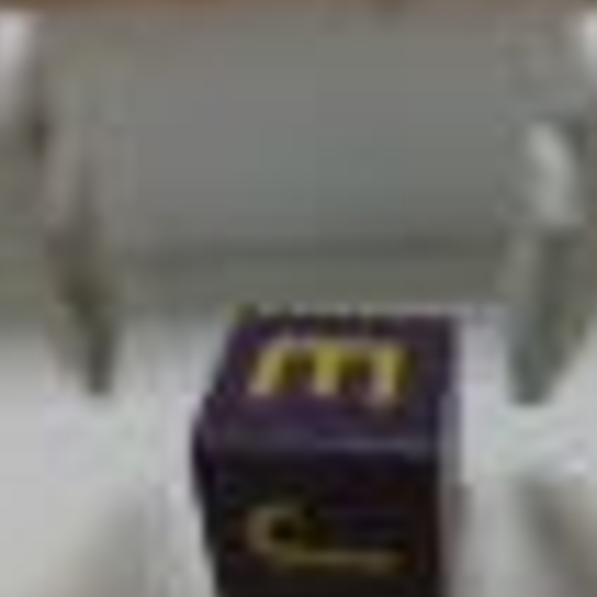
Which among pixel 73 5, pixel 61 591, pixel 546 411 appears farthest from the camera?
pixel 73 5

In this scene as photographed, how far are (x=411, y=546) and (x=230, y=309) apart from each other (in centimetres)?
9.8

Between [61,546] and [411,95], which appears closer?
[61,546]

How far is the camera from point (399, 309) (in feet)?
0.803

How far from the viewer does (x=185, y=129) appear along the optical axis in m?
0.253

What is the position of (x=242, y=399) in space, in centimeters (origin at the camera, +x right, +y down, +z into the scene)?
(-0.8, 1.4, 16.7)

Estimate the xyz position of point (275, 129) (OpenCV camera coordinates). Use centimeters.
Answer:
(-0.5, -3.6, 25.1)

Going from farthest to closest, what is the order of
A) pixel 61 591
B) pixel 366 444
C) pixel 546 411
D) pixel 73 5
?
1. pixel 73 5
2. pixel 546 411
3. pixel 61 591
4. pixel 366 444

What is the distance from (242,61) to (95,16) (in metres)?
0.030

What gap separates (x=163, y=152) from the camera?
256mm

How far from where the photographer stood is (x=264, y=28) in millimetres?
238

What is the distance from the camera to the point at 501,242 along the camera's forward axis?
0.862 feet

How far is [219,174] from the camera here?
258 millimetres

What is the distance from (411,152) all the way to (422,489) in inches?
4.38

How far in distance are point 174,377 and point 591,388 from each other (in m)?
0.080

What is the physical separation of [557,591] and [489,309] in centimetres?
7.8

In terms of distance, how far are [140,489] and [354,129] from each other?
0.300 feet

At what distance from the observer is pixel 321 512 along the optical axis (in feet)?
0.536

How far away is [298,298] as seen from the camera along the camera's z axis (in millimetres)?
252

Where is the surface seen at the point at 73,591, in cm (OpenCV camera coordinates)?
(-3.5, 4.6, 18.6)

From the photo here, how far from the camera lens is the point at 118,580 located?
187 millimetres

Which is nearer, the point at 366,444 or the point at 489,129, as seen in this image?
the point at 366,444

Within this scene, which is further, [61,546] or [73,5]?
[73,5]
